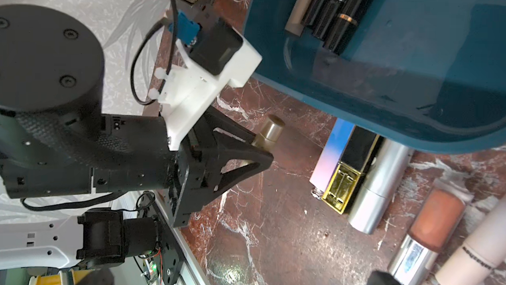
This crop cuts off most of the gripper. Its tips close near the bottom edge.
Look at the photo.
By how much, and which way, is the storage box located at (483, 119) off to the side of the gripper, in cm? Best guess: 16.6 centimetres to the right.
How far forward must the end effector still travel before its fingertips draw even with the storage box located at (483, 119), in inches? Still 4.1 inches.
